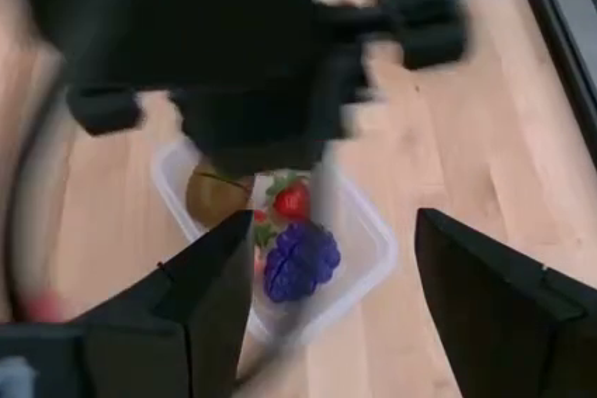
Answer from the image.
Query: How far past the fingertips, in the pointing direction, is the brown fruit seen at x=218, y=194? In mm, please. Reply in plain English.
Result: The approach depth from the fingertips to the brown fruit seen at x=218, y=194 is about 205 millimeters.
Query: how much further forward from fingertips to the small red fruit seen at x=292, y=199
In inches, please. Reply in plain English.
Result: The forward distance from the fingertips along the approach axis to the small red fruit seen at x=292, y=199 is 8.9 inches.
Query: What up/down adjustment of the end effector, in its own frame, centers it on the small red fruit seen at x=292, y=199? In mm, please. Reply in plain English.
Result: For the arm to point straight at the small red fruit seen at x=292, y=199, its up/down shift in the gripper frame is 106 millimeters down.
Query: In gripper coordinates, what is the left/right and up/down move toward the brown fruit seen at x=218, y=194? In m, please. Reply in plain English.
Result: To line the gripper up with the brown fruit seen at x=218, y=194 in its own frame, it should move 0.063 meters left and 0.091 meters down.
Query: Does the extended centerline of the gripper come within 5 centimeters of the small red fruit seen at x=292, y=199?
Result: No.
